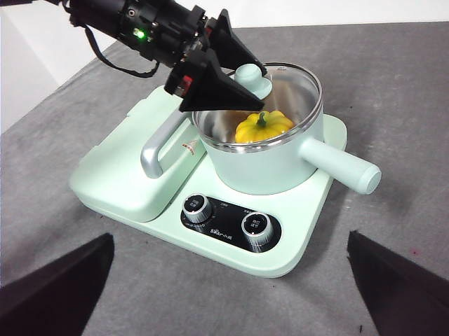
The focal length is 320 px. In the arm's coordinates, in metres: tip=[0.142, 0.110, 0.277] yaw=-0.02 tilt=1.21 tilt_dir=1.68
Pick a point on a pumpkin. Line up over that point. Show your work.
Pumpkin: at (264, 126)
Going straight down, the gripper lands: below the picture
Error right in the picture ≈ -0.001 m
Error up in the picture ≈ 0.260 m
Picture right, in the arm's axes = (cos(yaw), sin(yaw)) = (cos(-0.02), sin(-0.02)) = (1.000, -0.020)
Picture up, in the arm's axes = (-sin(yaw), cos(yaw)) = (0.020, 1.000)
Move = error right × picture right + error up × picture up = -0.001 × (1.000, -0.020) + 0.260 × (0.020, 1.000) = (0.004, 0.260) m
Goal = tip + move = (0.142, 0.110) + (0.004, 0.260) = (0.146, 0.370) m
Distance to move = √(0.004² + 0.260²) = 0.260 m
Lined up already (within 0.02 m)? 0.260 ≥ 0.02, so no
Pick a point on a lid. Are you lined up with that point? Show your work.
Lid: at (284, 80)
Going straight down, the gripper lands: below the picture
Error right in the picture ≈ 0.036 m
Error up in the picture ≈ 0.301 m
Picture right, in the arm's axes = (cos(yaw), sin(yaw)) = (cos(-0.02), sin(-0.02)) = (1.000, -0.020)
Picture up, in the arm's axes = (-sin(yaw), cos(yaw)) = (0.020, 1.000)
Move = error right × picture right + error up × picture up = 0.036 × (1.000, -0.020) + 0.301 × (0.020, 1.000) = (0.042, 0.300) m
Goal = tip + move = (0.142, 0.110) + (0.042, 0.300) = (0.184, 0.410) m
Distance to move = √(0.042² + 0.300²) = 0.303 m
Lined up (within 0.02 m)? 0.303 ≥ 0.02, so no
